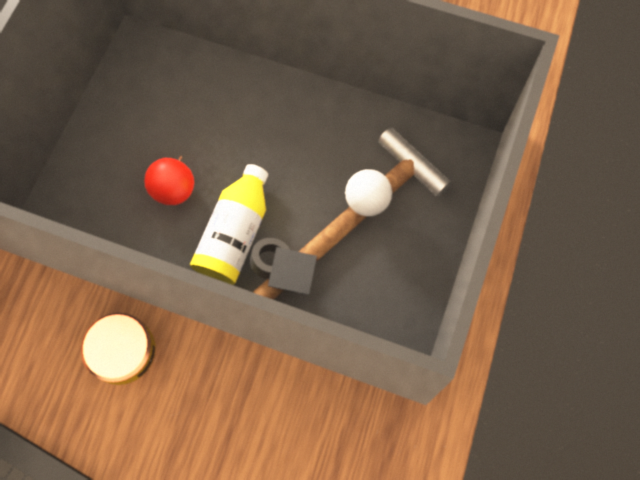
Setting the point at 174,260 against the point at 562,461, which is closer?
the point at 174,260

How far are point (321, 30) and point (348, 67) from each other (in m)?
0.08

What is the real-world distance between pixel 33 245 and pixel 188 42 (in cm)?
39.1

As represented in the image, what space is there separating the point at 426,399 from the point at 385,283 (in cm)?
16.3

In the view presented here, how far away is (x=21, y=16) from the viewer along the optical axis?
85.2 centimetres

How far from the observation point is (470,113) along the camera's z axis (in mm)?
998

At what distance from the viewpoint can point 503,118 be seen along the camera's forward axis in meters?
0.98

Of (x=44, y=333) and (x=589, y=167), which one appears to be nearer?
(x=44, y=333)

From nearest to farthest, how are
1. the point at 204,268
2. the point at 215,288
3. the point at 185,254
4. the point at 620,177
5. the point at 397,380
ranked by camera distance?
the point at 215,288 < the point at 397,380 < the point at 204,268 < the point at 185,254 < the point at 620,177

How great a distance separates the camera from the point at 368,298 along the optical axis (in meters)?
0.94

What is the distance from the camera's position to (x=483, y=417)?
1536 millimetres

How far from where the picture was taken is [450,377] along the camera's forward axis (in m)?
0.69

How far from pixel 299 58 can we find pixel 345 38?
0.343ft

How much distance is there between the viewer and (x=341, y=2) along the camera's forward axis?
0.88 m

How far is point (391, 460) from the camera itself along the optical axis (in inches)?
34.59

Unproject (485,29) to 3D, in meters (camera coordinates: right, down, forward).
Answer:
(0.186, -0.236, 0.827)

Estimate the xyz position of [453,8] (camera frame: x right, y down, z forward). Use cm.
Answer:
(14.9, -25.9, 82.5)
